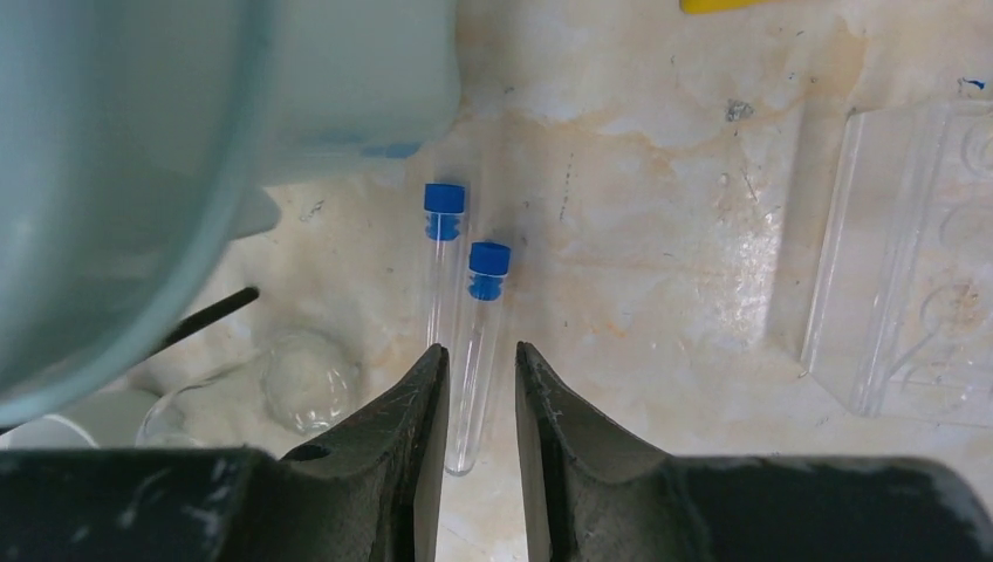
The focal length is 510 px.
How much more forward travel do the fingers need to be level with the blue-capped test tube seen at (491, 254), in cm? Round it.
roughly 3 cm

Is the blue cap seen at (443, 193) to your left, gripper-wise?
yes

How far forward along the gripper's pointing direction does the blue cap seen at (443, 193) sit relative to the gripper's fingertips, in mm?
roughly 43 mm

